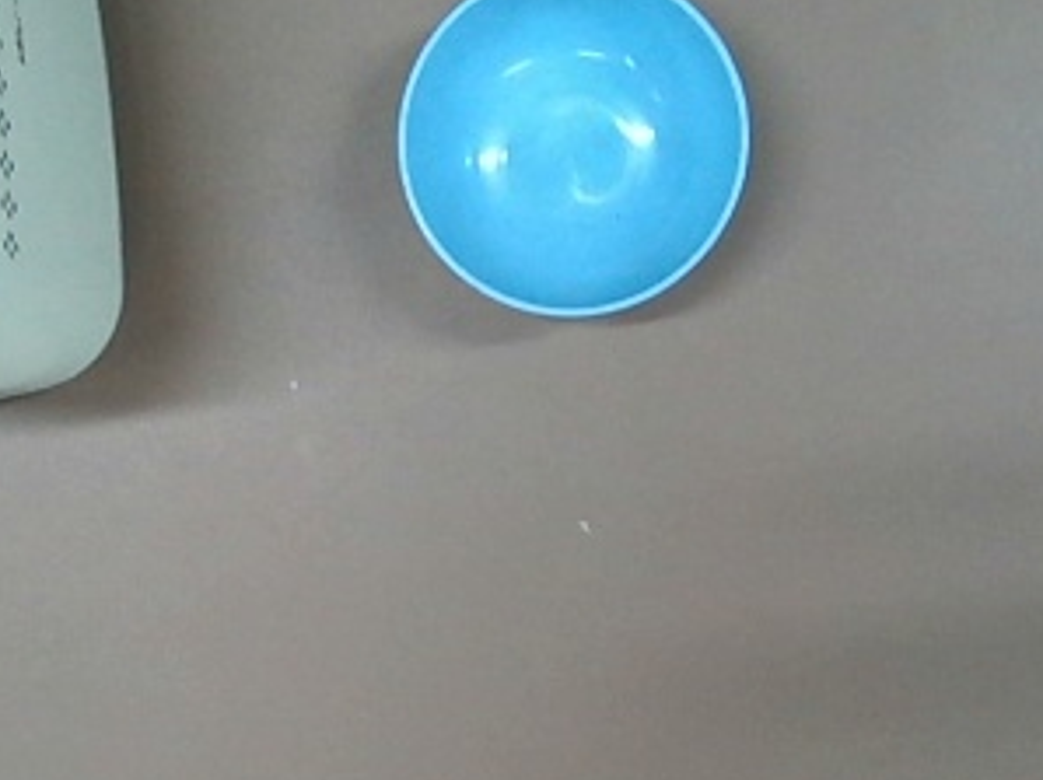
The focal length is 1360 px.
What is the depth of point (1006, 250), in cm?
57.0
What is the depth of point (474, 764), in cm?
60.3
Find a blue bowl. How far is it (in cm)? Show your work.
Pixel: (572, 141)
Endpoints: (400, 139), (747, 139)
Size in the image = 747 - 400 = 347 px
True size ≈ 13.6 cm
Depth = focal length * true size / size in the image = 1360 * 13.6 / 347 = 53.3 cm
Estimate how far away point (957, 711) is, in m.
0.59
